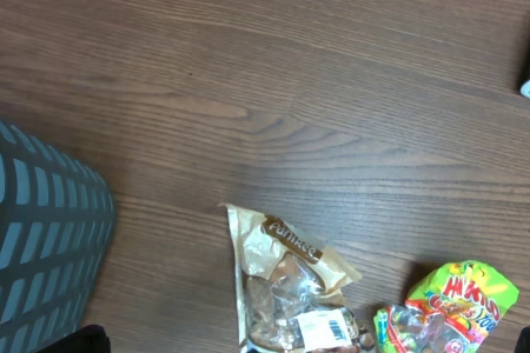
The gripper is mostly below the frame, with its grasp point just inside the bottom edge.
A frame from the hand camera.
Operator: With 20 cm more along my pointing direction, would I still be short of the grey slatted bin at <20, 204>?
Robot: no
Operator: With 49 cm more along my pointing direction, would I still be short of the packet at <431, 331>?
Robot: no
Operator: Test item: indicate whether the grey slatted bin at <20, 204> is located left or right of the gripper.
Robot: left
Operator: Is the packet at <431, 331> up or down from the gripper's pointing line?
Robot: down
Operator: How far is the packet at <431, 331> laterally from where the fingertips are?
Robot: right: 13 cm
